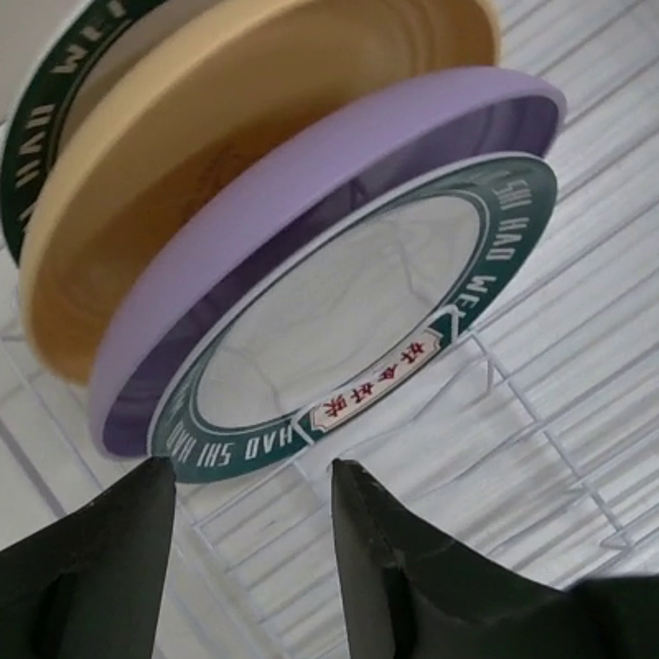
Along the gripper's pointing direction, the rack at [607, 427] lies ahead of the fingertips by 0.12 metres.
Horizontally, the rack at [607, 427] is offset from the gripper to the right.
